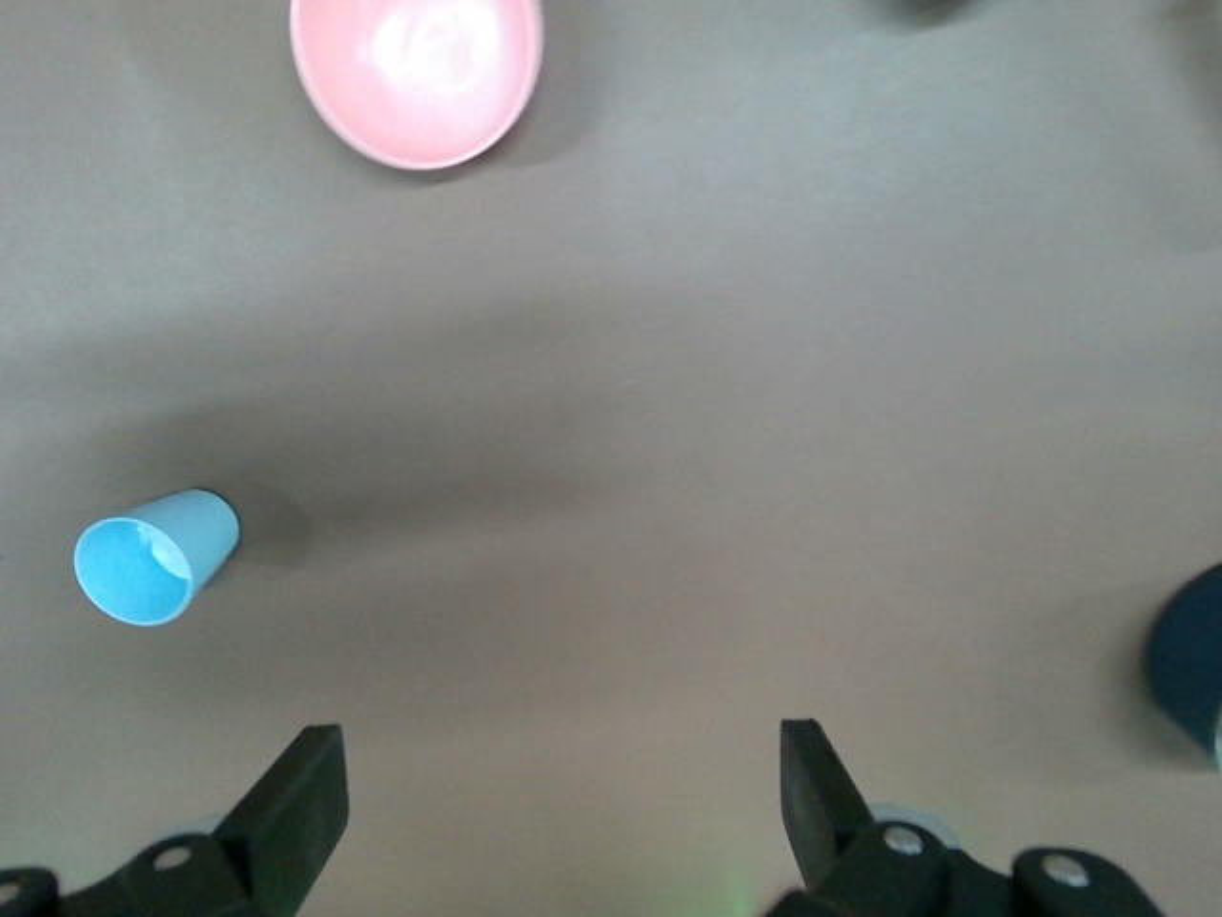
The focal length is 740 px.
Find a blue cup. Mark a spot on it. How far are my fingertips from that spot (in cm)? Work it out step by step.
Where the fingertips would meet: pixel (567, 730), depth ≈ 16.4 cm
Blue cup: pixel (142, 562), depth ≈ 50.7 cm
Ahead = object depth − fingertip depth = 50.7 − 16.4 = 34.3 cm
Right of the fingertips ≈ -31.7 cm
Down from the fingertips ≈ 1.0 cm
Straight-line distance = √(ahead² + right² + down²) = √(34.3² + (-31.7)² + 1.0²) = 46.7 cm
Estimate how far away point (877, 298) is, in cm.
47.7
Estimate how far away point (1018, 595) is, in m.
0.541
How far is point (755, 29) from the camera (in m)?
0.431
